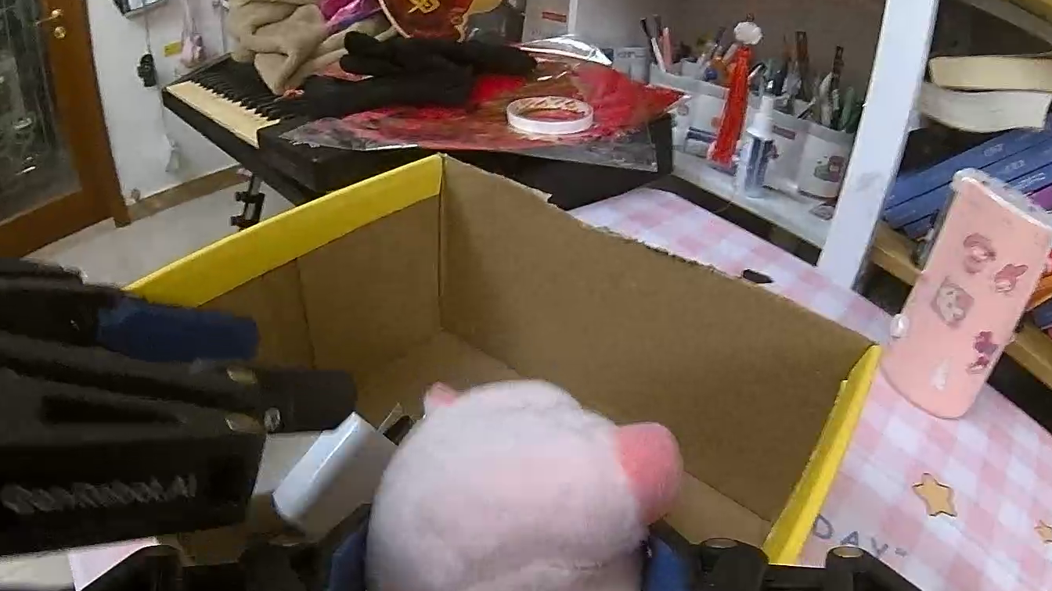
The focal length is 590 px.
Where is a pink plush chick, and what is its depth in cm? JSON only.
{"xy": [513, 507], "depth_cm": 10.3}
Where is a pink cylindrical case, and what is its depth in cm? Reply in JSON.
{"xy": [961, 313], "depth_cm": 28.7}
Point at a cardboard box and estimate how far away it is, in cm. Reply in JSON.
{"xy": [431, 271], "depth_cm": 33.1}
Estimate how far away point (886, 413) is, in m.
0.331
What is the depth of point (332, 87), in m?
0.683
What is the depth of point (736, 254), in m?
0.471
